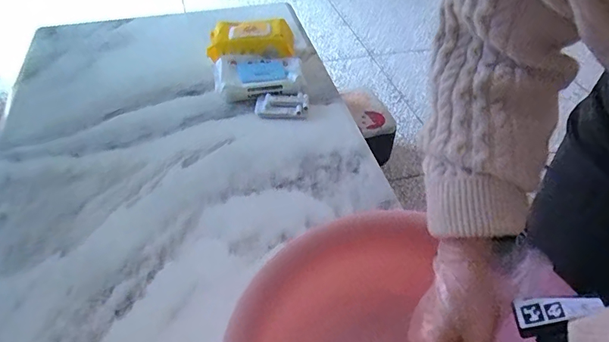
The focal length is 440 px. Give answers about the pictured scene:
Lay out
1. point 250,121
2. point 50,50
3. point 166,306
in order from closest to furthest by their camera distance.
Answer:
1. point 166,306
2. point 250,121
3. point 50,50

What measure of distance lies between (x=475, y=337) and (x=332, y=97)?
654 mm

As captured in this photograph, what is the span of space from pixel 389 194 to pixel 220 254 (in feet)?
0.987

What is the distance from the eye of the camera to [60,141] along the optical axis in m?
0.841

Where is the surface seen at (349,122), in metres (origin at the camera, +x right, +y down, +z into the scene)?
(0.091, -0.099, 0.893)

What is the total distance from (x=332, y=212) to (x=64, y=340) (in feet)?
1.354

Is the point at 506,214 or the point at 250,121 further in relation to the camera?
the point at 250,121

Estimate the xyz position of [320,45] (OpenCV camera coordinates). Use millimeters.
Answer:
(81, -624, 2189)

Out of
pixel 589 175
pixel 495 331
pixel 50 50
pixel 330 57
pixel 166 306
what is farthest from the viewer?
pixel 330 57

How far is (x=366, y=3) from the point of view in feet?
8.678

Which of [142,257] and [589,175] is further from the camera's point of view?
[142,257]

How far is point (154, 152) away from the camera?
81.7 cm

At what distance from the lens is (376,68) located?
2064 mm

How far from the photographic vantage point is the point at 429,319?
37.7 cm

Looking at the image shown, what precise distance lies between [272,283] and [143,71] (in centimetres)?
83.2

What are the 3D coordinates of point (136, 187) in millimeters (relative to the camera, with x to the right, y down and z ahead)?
(-284, 28, 750)

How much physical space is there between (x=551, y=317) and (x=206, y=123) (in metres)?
0.695

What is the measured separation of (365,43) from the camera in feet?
7.276

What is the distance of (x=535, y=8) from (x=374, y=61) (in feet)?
5.962

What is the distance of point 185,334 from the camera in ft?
1.850

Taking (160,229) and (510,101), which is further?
(160,229)

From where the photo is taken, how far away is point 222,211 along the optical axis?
2.365 ft

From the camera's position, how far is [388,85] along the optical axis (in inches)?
77.28
